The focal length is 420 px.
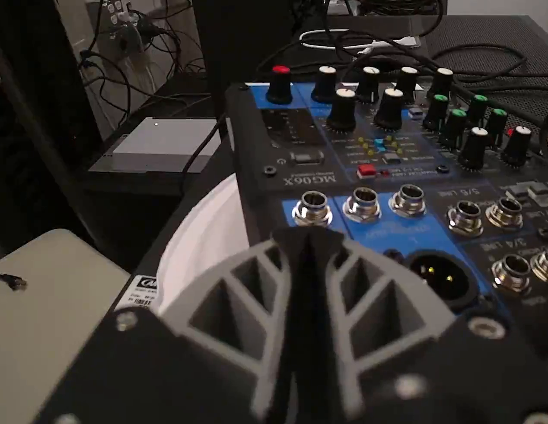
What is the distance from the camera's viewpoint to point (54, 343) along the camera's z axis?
491 millimetres

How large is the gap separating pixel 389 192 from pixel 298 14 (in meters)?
0.52

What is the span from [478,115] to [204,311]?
146mm

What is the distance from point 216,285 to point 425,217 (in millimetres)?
73

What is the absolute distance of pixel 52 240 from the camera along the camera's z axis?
63.2cm

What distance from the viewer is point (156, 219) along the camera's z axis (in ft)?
3.21

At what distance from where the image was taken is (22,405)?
17.01 inches

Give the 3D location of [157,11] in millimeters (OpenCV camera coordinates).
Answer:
(-506, -826, 1661)

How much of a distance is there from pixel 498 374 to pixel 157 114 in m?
1.20

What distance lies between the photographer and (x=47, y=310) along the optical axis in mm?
532

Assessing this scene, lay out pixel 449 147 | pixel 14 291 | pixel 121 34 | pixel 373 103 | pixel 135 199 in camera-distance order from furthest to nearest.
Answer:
pixel 121 34
pixel 135 199
pixel 14 291
pixel 373 103
pixel 449 147

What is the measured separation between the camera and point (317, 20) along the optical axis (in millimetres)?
591

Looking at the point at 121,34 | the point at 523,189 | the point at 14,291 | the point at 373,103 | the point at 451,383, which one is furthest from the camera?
the point at 121,34

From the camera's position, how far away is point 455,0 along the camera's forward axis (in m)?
1.56

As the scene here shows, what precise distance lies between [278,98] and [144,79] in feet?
4.82

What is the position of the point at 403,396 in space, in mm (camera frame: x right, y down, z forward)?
(19, 29, 66)

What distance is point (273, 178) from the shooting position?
5.93 inches

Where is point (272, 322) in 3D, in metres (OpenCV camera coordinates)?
(0.000, 0.022, 0.087)

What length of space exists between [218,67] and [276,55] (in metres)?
0.15

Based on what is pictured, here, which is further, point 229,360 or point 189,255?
point 189,255

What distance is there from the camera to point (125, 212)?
38.97 inches

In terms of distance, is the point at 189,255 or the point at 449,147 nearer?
the point at 449,147

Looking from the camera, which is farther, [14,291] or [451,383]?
[14,291]
